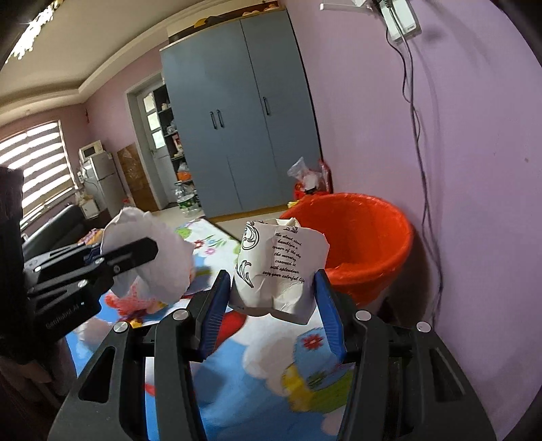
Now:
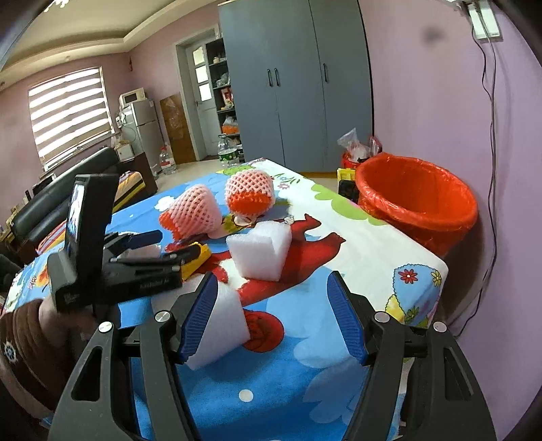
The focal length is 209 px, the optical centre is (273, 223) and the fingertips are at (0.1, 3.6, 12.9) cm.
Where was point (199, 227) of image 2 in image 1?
[136, 304]
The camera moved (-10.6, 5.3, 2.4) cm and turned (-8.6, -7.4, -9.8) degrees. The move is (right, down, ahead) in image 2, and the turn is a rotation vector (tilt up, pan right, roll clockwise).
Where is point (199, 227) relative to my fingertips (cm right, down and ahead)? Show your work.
Same point in image 1: (136, 304)
Lens distortion: too large to triangulate
Depth ~ 31.1 cm
Right of the camera ~ -11.4 cm
Down from the camera ~ 0.6 cm
Offset = (right, down, depth) - fingertips = (-11.4, 0.6, 31.1) - (0.1, 3.6, 12.9) = (-11.5, -3.0, 18.2) cm
If I closed now, would that point be between the fingertips? no
